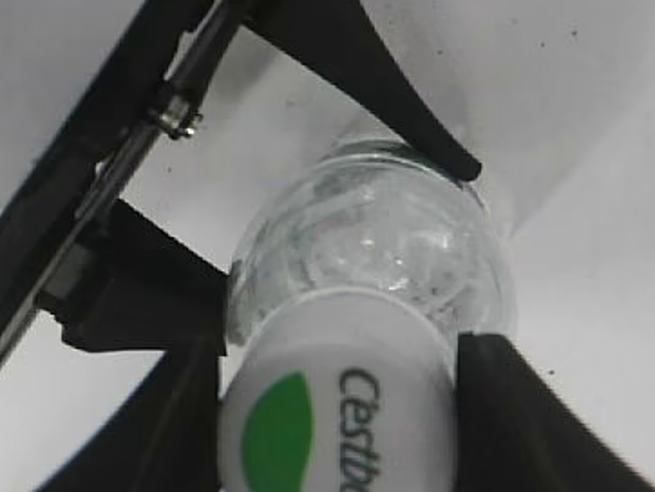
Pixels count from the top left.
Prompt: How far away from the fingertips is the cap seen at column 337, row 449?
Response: 1.2 cm

